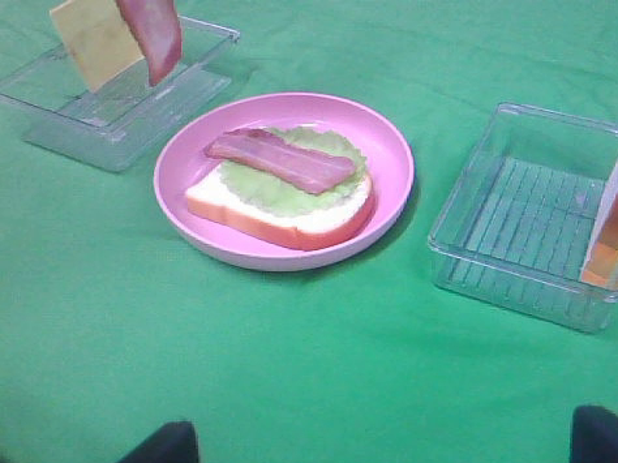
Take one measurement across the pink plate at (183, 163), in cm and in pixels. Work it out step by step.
Real size: about 20.2 cm
Edge pixels: (154, 181), (412, 181)
Apparent size = 412 - 154 = 258 px
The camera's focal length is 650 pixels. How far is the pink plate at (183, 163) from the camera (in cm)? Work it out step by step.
Depth = focal length * real size / apparent size = 650 * 20.2 / 258 = 50.9 cm
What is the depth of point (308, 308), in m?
0.462
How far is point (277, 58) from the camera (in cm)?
68.8
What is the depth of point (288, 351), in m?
0.438
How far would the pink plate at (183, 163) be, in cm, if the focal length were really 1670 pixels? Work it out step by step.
Depth = focal length * real size / apparent size = 1670 * 20.2 / 258 = 130.8 cm
